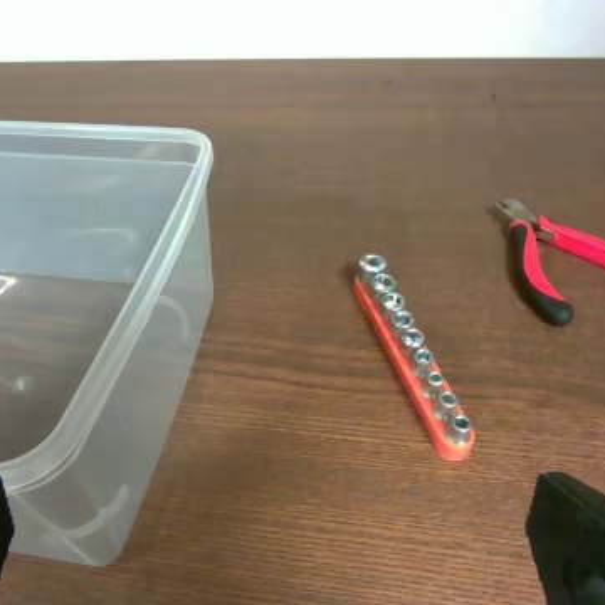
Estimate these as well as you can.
Query: Is the orange socket rail near (452, 452) to the left of the tool center point of the end effector?
Result: no
Query: Hey, if I nudge the gripper 6 cm forward, are the fingertips going to end up past the orange socket rail near (452, 452)?
Result: no
